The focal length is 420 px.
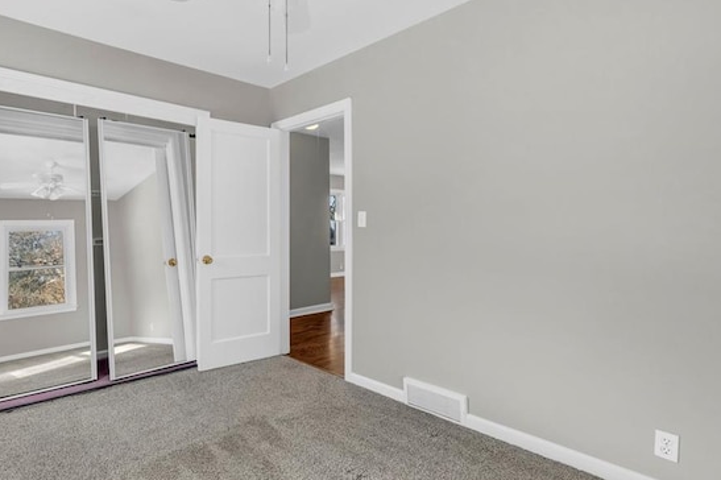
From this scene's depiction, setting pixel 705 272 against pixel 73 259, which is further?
pixel 73 259

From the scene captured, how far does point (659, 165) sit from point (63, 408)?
11.9 ft

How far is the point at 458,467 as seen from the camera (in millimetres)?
2101

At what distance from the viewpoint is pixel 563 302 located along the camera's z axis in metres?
2.16

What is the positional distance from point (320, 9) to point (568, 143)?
66.6 inches

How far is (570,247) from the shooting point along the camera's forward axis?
7.01 feet

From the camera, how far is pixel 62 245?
2918mm

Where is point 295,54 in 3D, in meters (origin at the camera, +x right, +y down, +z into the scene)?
(-0.52, -1.47, 3.25)

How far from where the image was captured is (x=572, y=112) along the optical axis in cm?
211

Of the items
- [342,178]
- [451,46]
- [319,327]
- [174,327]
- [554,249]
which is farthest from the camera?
[342,178]

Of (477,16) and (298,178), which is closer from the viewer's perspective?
(477,16)

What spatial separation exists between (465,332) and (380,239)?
89 centimetres

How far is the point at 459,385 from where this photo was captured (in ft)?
8.51

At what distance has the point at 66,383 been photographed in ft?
9.62

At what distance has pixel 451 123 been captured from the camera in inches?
103

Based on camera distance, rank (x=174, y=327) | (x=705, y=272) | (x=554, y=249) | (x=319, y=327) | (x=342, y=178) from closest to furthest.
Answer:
(x=705, y=272) < (x=554, y=249) < (x=174, y=327) < (x=319, y=327) < (x=342, y=178)

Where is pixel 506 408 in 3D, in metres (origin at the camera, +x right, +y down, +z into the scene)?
(0.82, 0.94, 2.38)

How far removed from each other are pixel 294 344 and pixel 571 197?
10.1 feet

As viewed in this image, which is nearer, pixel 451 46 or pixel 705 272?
pixel 705 272

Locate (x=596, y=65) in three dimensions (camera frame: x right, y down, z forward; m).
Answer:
(1.13, -0.84, 2.03)

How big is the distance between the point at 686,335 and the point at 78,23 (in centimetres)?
389

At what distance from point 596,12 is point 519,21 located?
39 cm

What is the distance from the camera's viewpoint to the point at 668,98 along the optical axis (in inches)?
72.3
